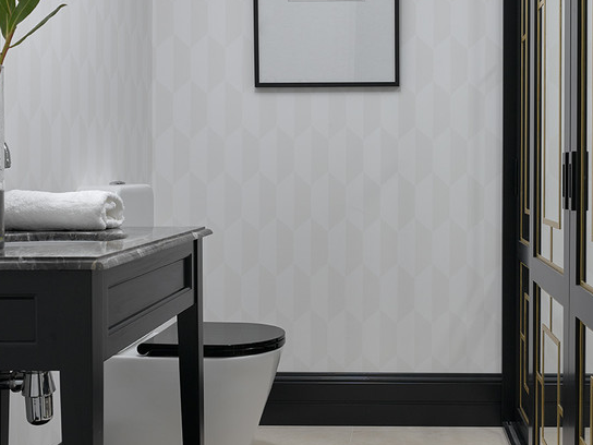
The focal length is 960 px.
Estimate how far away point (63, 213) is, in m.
1.75
